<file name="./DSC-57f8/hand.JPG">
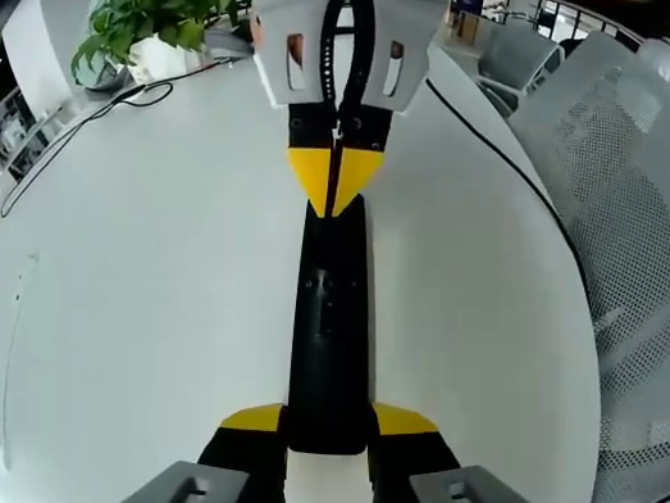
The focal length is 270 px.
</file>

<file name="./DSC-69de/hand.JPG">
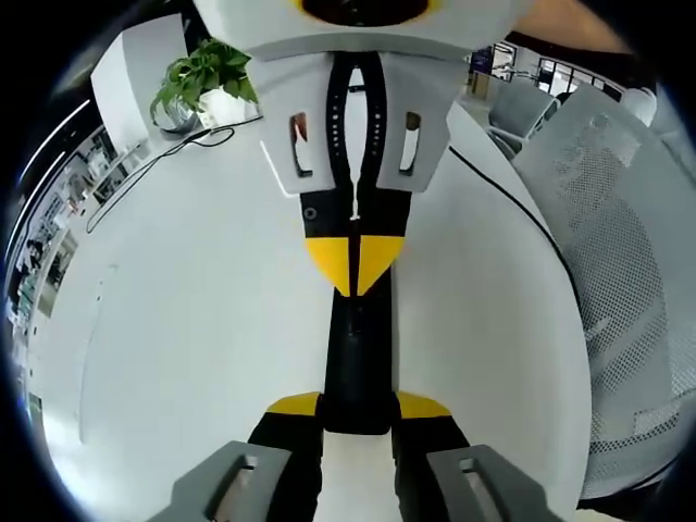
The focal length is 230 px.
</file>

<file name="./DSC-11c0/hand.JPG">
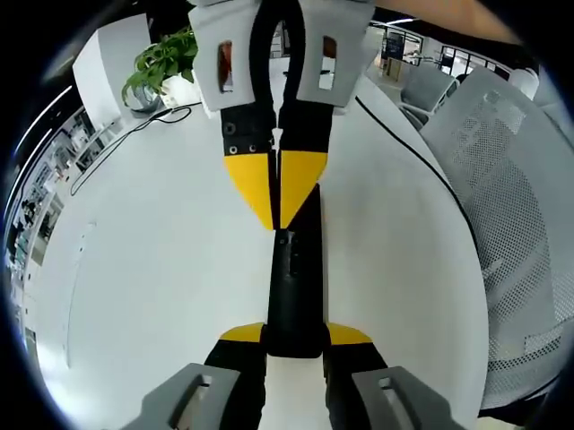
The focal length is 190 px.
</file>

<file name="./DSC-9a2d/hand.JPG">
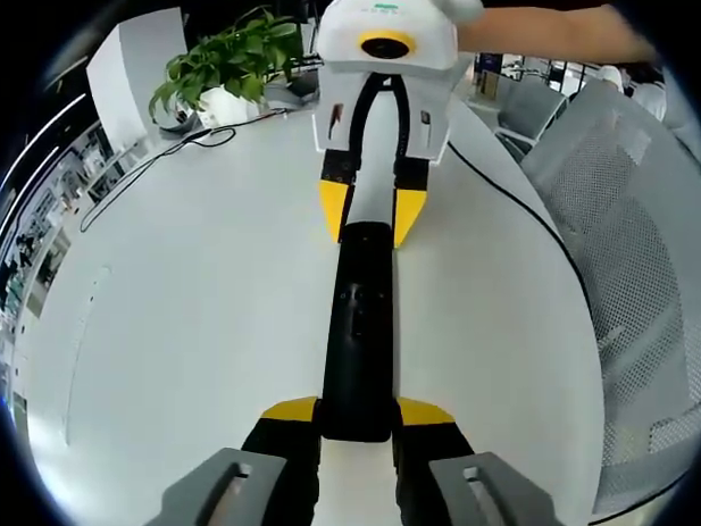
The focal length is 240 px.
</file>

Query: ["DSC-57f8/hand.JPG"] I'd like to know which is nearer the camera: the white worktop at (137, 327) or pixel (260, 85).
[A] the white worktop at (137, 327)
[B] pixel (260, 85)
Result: A
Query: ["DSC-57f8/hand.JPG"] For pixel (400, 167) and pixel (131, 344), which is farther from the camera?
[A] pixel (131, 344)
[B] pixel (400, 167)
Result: B
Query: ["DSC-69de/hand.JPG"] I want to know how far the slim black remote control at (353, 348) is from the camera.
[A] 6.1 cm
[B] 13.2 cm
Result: B
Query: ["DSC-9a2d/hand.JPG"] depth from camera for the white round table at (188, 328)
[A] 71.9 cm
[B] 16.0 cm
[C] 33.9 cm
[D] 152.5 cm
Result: B
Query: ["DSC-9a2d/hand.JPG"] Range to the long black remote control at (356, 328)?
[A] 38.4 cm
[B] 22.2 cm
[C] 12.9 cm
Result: C
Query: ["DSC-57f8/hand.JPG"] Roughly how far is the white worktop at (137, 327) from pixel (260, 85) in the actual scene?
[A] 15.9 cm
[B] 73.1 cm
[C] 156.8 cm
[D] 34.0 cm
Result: D
